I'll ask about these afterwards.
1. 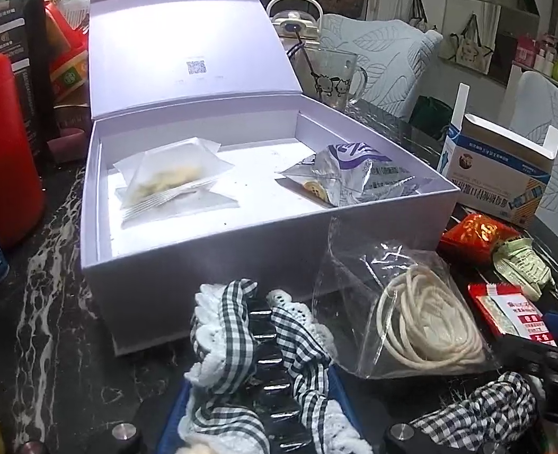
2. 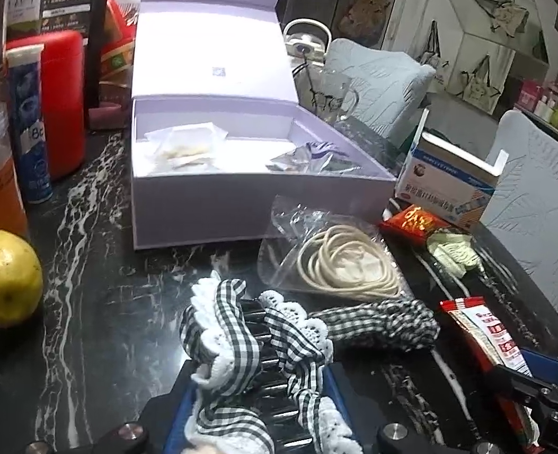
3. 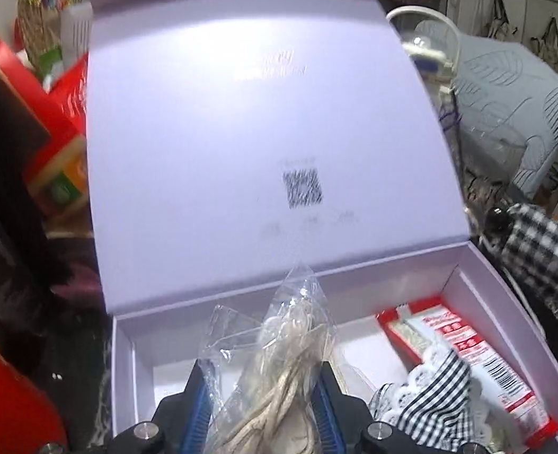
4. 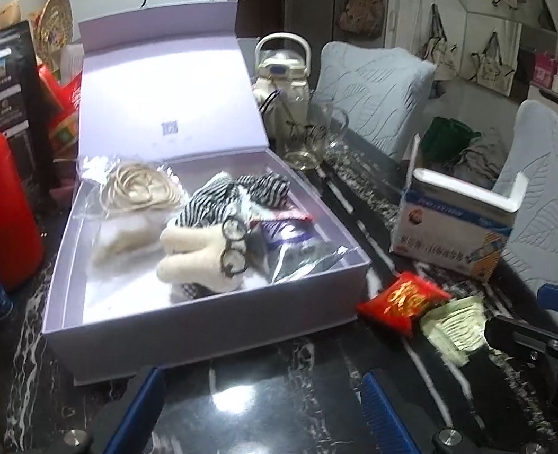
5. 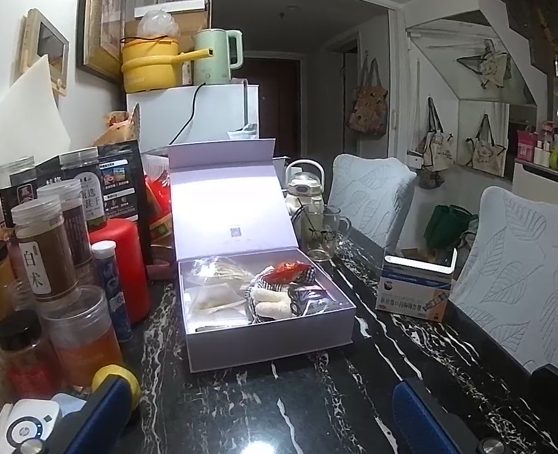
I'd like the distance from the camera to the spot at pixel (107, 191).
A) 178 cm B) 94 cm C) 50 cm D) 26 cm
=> C) 50 cm
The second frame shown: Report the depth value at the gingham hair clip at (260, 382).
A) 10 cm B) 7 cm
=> A) 10 cm
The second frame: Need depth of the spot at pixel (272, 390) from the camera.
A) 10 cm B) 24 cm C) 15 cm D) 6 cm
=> A) 10 cm
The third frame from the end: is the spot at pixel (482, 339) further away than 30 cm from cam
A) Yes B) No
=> B) No
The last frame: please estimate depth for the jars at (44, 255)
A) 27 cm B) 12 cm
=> A) 27 cm
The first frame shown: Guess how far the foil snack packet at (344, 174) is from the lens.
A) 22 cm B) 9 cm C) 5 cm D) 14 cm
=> A) 22 cm
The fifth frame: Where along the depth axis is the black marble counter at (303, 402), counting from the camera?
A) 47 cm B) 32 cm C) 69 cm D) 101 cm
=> B) 32 cm
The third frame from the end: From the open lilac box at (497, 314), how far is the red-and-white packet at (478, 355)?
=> 3 cm.
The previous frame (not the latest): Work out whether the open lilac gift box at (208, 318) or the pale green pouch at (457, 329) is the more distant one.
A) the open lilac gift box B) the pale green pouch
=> B) the pale green pouch
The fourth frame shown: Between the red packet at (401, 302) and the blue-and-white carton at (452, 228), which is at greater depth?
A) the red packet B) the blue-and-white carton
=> B) the blue-and-white carton
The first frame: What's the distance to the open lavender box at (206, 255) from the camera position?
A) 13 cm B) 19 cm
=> A) 13 cm
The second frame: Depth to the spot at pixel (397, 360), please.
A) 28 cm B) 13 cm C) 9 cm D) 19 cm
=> D) 19 cm
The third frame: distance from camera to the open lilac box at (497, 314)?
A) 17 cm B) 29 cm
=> A) 17 cm
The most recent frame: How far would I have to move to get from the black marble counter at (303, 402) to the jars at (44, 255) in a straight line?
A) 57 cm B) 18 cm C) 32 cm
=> C) 32 cm
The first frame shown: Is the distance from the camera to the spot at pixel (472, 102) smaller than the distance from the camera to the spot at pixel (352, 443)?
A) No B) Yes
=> A) No
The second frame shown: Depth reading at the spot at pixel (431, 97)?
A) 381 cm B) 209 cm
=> B) 209 cm
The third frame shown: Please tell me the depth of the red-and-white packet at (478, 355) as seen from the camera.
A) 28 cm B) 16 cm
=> B) 16 cm
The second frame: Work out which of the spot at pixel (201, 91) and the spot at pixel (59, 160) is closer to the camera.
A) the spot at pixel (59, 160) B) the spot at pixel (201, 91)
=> A) the spot at pixel (59, 160)
